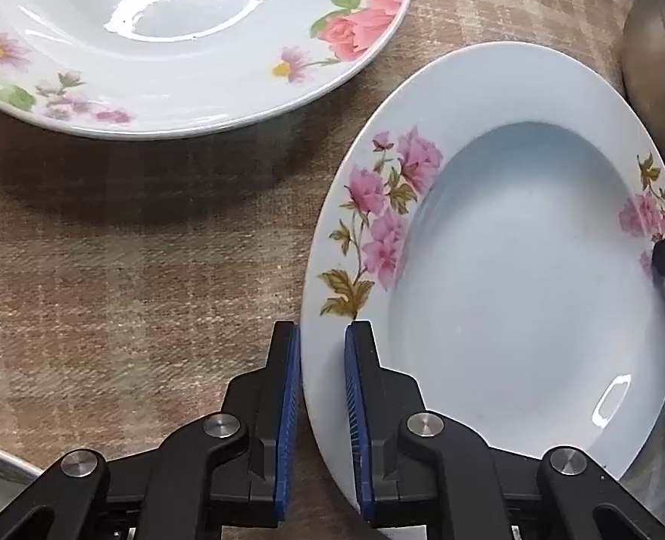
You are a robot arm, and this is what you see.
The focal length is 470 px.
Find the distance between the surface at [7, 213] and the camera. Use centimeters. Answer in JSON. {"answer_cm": 11.9}
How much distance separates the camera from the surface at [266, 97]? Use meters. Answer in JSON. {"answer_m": 0.118}
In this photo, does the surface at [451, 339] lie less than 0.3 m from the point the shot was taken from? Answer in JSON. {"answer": true}
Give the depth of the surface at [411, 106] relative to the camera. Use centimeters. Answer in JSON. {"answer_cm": 13.8}
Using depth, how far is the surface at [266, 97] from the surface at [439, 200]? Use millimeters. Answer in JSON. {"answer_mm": 68}
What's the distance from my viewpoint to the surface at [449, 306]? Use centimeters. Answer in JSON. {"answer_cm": 16.2}
